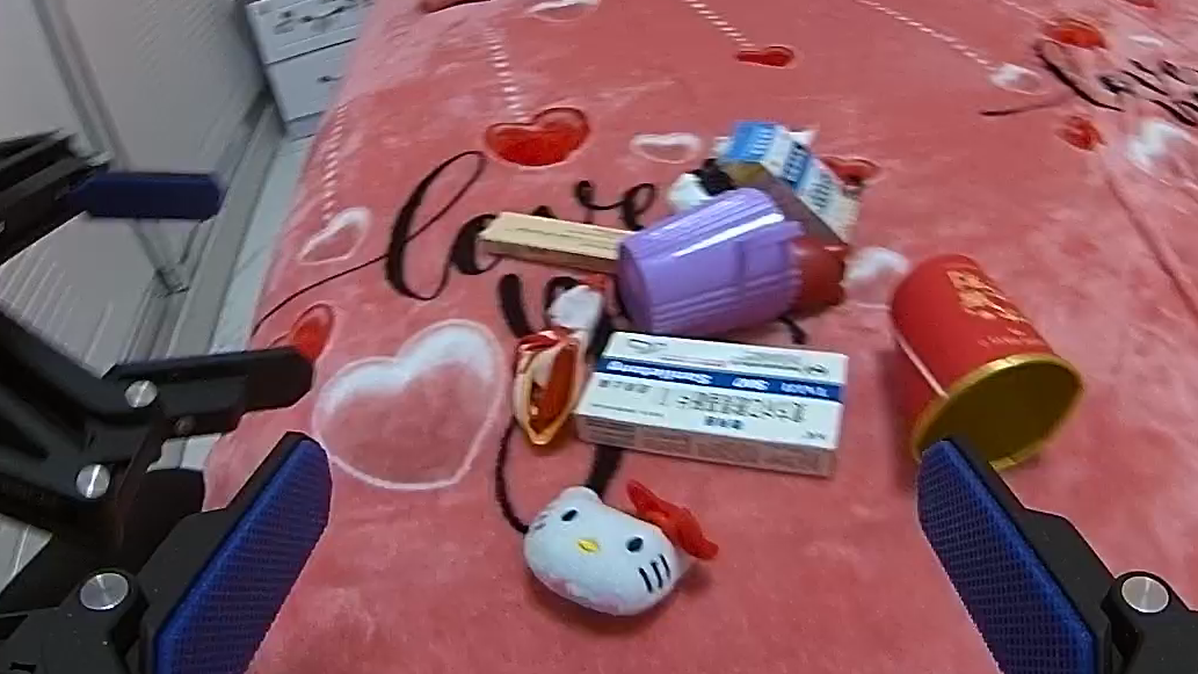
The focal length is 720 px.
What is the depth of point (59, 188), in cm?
18.3
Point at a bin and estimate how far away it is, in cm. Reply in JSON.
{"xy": [710, 267], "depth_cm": 33.1}
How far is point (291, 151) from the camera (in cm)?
173.4
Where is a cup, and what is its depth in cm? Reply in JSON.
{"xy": [977, 354], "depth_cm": 23.8}
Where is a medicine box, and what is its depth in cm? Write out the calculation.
Location: (716, 400)
Opposite edges: (584, 384), (842, 416)
Size in the image = sqrt((842 - 584)^2 + (416 - 384)^2) = 260 px
Physical size ≈ 11.2 cm
Depth = focal length * physical size / size in the image = 720 * 11.2 / 260 = 31.0 cm
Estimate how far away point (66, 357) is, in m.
0.126
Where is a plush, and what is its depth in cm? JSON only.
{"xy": [605, 545], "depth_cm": 22.9}
